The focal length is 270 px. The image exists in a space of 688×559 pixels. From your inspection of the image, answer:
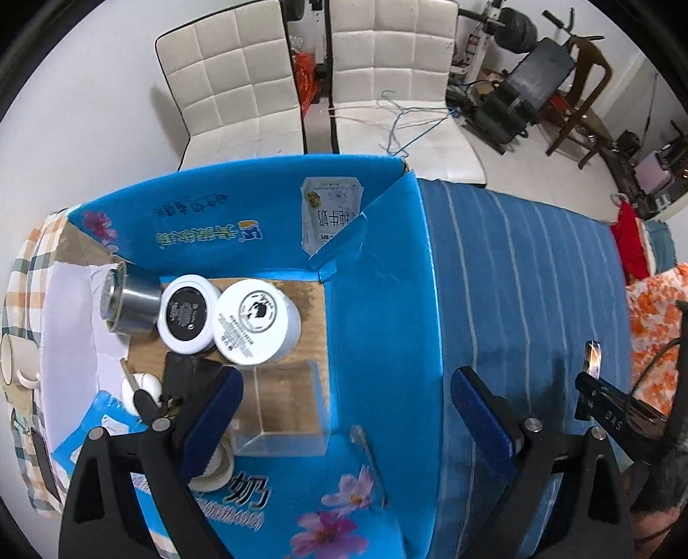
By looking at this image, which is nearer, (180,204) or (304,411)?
(180,204)

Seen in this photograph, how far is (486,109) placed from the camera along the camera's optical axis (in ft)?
3.511

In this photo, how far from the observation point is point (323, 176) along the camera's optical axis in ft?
0.508

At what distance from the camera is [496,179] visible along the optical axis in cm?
113.0

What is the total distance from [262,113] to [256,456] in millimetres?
879

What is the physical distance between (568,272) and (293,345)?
1.057 feet

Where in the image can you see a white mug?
(16,357)

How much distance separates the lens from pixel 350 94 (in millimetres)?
686

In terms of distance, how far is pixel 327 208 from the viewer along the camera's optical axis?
175 millimetres

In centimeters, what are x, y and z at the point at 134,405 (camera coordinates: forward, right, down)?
(17.1, -19.8, 11.5)

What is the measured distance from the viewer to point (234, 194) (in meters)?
0.165

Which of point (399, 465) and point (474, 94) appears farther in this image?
point (474, 94)

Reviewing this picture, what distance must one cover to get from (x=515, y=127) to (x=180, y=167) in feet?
5.013

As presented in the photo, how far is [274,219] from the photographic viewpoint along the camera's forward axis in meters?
0.185

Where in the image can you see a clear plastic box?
(287, 405)

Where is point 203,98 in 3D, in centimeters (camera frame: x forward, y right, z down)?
(60.0, -43.2, -56.8)

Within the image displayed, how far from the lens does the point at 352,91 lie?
678 mm

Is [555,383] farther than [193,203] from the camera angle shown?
Yes

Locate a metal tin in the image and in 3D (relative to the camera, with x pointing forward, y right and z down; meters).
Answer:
[127, 299], at (0.168, -0.181, 0.014)

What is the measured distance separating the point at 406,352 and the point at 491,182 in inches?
52.13

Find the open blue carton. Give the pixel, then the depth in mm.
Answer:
(378, 309), 161 mm
